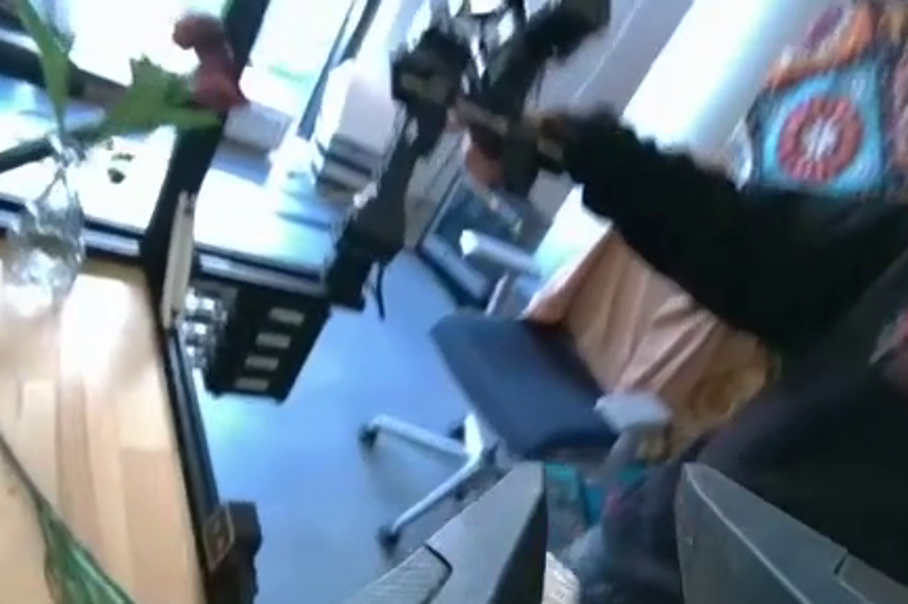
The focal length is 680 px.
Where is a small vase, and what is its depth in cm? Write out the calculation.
Location: (42, 262)
Edges: (34, 313), (67, 138)
Size in the image = √((67 - 34)² + (313 - 138)²) = 178 px
True size ≈ 17.9 cm
Depth = focal length · true size / size in the image = 680 · 17.9 / 178 = 68.4 cm
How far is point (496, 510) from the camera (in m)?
0.088
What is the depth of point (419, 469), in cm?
259.0
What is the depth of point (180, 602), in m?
0.537
